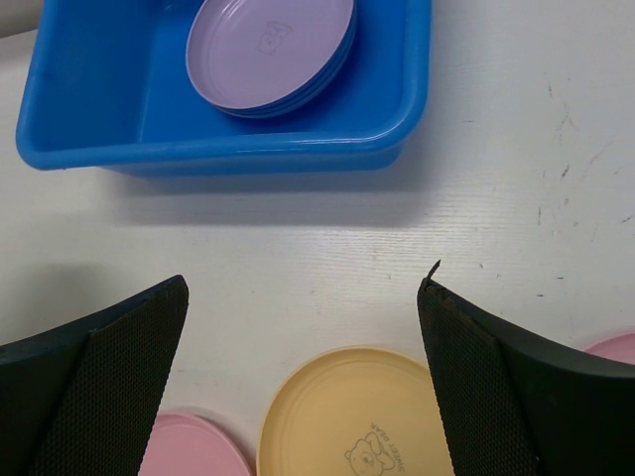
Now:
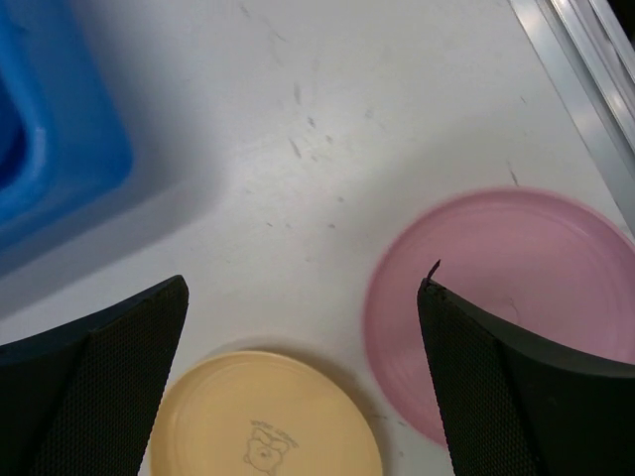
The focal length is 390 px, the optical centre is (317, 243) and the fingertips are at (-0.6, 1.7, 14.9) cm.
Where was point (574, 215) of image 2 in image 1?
out of view
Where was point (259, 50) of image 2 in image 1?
[547, 124]
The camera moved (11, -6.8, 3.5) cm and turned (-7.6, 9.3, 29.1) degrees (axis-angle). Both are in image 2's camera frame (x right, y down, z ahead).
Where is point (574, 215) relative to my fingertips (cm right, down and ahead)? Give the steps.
In image 1: out of view, so can't triangulate
Estimated depth ≈ 26.5 cm
Right of the camera ≈ 17.7 cm
Down from the camera ≈ -2.0 cm
Offset = (right, down, depth) - fingertips = (17.7, -2.0, 26.5) - (-0.6, 1.7, 14.9) = (18.3, -3.7, 11.6) cm
Would closing now pinch that exact spot? no
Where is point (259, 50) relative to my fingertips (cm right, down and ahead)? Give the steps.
In image 1: (547, 124)
Lens distortion: small
Without the rotation = (547, 124) rotated by (7.6, -9.3, -29.1) degrees = (386, -7)
Disparity in x = 386 - 259 = 127 px
Pixels from centre = 386 - 317 = 69 px
Depth = (focal length · move right - pixels from centre · move ahead) / disparity = (390 · 11 - 69 · 3.5) / 127 = (4290 - 241.5) / 127 = 4048.5 / 127 = 31.9 cm
Right of the camera ≈ -4.8 cm
Down from the camera ≈ -16.0 cm
Offset = (right, down, depth) - fingertips = (-4.8, -16.0, 31.9) - (-0.6, 1.7, 14.9) = (-4.2, -17.7, 17.0) cm
Would closing now pinch that exact spot? no
